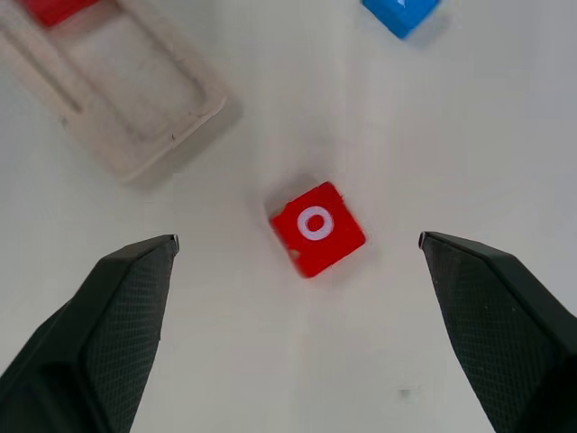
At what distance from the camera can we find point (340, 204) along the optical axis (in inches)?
6.19

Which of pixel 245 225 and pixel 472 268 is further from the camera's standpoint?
pixel 245 225

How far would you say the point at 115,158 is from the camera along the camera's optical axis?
0.147m

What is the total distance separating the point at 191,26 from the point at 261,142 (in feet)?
0.208

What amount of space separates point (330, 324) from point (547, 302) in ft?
0.328

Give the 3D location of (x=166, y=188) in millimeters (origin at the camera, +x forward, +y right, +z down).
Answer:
(153, -50, -12)

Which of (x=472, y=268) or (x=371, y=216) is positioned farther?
(x=371, y=216)

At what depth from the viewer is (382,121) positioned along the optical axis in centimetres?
17.3

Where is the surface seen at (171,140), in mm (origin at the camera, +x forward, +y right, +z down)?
(154, -48, -33)

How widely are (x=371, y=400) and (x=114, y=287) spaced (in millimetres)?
129

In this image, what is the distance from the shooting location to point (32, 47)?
0.478 ft

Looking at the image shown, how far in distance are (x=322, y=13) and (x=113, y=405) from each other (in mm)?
183

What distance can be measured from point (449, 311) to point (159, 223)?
0.115 metres

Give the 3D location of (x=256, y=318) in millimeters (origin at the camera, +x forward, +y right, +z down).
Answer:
(152, -11, 44)

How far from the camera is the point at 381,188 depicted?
0.164m

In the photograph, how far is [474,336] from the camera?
0.077 metres

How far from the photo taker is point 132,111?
0.501ft

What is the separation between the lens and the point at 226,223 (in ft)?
0.510

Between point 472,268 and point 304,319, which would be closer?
point 472,268

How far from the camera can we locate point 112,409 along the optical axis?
6.4 cm
